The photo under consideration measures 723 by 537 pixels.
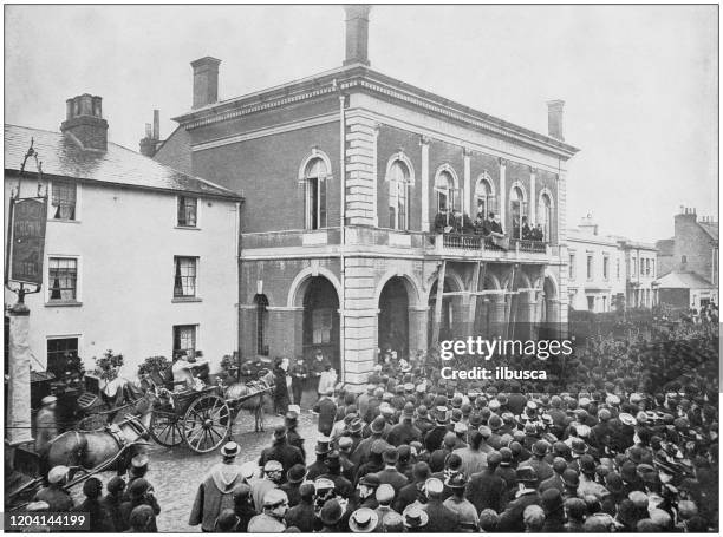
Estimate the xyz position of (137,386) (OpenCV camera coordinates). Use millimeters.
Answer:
(-4628, 2442, 11938)

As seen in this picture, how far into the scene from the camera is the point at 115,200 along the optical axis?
1223cm

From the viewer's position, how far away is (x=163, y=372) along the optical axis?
40.6ft

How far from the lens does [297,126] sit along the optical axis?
48.8 ft

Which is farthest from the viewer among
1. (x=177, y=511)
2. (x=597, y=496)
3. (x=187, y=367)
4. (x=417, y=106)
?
(x=417, y=106)

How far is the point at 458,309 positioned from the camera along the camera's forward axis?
1553 centimetres

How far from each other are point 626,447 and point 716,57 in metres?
7.72

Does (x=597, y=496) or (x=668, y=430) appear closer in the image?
(x=597, y=496)

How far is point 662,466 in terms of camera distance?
9039 millimetres

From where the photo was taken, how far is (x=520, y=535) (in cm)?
780

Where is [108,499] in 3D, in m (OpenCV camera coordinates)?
(-3.51, 3.21, 8.01)

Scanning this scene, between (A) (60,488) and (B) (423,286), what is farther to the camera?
(B) (423,286)

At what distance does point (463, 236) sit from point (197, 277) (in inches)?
277

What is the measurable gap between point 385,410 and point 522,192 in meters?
10.2

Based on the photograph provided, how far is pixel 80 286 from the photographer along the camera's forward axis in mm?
11359

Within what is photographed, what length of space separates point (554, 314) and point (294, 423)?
8.41 m

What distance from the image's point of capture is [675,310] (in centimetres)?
1143

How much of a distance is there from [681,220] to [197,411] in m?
10.8

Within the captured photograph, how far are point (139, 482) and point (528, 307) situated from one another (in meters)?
10.4

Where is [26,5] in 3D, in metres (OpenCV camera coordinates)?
(-6.31, -4.97, 10.88)

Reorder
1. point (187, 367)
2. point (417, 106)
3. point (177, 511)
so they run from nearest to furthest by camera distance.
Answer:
point (177, 511) → point (187, 367) → point (417, 106)

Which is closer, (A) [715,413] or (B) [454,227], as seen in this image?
(A) [715,413]

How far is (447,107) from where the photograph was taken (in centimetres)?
1517
